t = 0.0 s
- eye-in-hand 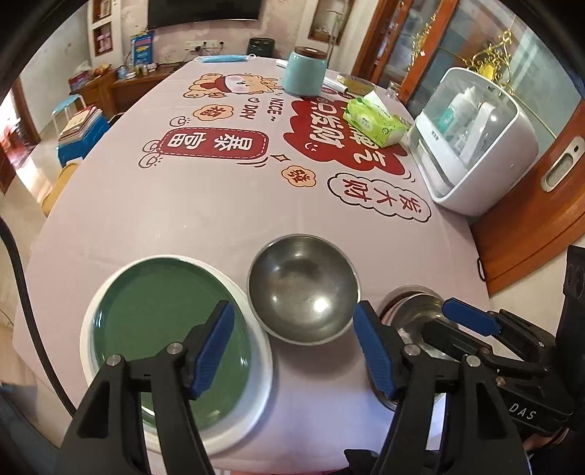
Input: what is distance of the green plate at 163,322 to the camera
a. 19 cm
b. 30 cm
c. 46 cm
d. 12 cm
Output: a.
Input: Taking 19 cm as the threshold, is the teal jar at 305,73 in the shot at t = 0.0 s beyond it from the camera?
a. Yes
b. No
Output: a.
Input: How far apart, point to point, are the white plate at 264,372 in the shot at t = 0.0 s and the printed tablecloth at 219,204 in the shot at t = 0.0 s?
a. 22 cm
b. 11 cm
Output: a.
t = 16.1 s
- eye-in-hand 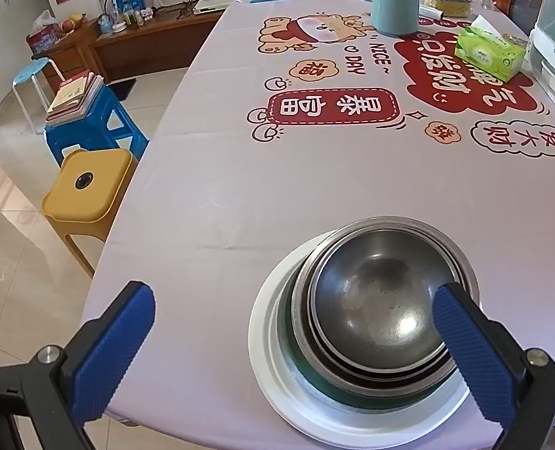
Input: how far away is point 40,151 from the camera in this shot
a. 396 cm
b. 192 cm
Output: b.
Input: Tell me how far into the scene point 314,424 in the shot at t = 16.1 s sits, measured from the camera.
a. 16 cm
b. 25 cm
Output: b.
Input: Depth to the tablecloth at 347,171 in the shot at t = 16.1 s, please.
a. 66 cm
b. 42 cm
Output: b.
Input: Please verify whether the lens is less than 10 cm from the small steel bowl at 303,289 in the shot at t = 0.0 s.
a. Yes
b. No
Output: b.
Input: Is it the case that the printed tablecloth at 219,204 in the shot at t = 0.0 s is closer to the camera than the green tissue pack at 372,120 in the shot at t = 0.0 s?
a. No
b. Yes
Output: b.
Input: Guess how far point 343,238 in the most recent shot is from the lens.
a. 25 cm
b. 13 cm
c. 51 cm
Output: a.
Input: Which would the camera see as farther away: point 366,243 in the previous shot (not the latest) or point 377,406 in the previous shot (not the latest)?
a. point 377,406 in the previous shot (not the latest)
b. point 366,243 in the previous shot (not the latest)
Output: b.
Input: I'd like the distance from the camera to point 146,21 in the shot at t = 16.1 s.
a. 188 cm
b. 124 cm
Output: a.
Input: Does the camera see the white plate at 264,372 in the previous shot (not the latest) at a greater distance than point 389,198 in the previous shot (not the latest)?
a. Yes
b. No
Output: b.
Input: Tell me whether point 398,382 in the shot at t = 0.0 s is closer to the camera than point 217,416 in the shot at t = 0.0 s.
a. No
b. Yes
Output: b.
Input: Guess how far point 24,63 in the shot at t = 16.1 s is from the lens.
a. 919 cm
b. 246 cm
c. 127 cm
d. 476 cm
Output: b.
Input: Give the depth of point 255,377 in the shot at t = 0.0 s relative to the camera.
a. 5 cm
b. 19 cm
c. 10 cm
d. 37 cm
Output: b.
